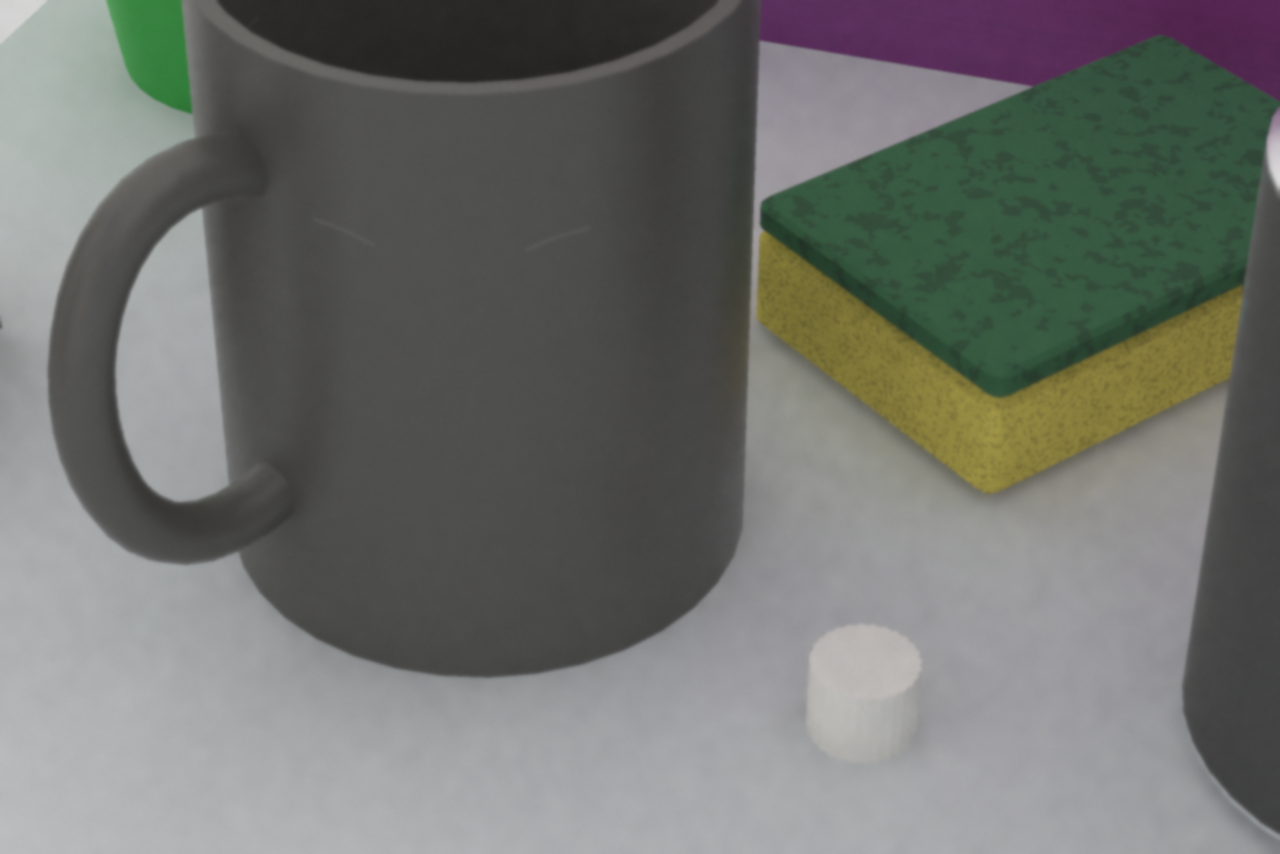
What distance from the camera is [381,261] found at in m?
0.442

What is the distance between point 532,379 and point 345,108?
0.052 m

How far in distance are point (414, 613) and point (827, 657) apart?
66 mm

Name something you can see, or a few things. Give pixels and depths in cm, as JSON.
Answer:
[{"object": "sponge", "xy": [1031, 261], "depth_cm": 53.5}]

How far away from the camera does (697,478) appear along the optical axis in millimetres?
487

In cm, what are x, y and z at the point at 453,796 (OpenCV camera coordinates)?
(-2.9, 5.7, 46.9)

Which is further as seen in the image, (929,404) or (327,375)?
(929,404)

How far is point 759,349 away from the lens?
0.561 m

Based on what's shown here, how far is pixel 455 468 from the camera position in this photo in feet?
1.522

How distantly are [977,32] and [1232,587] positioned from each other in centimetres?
21.2

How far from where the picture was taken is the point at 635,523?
0.481 m

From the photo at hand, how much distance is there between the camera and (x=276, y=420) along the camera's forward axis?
1.556 ft

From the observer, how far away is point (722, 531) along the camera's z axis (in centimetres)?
50.4

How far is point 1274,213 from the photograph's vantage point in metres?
0.413

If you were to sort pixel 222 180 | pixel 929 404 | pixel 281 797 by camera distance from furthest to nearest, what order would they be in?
pixel 929 404, pixel 281 797, pixel 222 180

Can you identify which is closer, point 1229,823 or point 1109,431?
point 1229,823

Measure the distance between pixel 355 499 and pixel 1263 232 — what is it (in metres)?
0.145

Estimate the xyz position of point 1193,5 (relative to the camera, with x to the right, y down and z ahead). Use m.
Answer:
(0.111, -0.084, 0.611)
